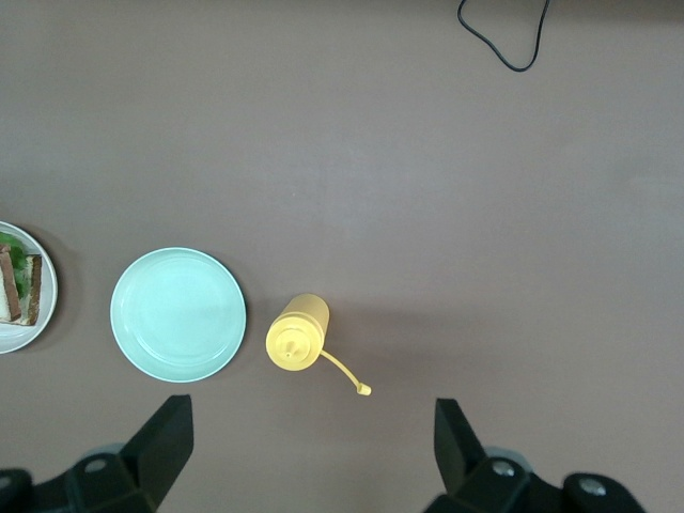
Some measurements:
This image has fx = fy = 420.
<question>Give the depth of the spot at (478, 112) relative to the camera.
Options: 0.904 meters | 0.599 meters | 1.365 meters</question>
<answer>0.599 meters</answer>
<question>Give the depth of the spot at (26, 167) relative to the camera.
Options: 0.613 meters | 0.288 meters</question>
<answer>0.613 meters</answer>
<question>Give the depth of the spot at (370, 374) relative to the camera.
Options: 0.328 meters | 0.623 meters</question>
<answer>0.623 meters</answer>
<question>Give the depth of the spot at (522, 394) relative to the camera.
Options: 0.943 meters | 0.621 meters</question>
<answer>0.621 meters</answer>
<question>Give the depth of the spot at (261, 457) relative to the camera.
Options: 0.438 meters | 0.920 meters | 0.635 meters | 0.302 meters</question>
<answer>0.635 meters</answer>
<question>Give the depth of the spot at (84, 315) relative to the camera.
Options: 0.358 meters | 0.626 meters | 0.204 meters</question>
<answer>0.626 meters</answer>
